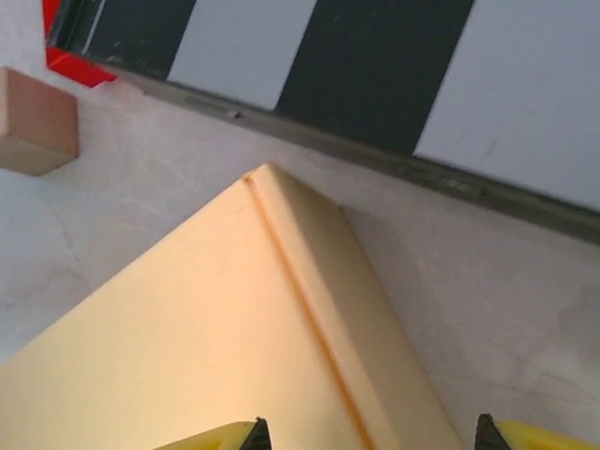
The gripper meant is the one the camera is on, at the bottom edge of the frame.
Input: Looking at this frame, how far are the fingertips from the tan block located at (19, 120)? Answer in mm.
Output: Around 191 mm, I'd say.
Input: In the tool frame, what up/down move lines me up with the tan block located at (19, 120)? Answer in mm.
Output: Shift 34 mm up.
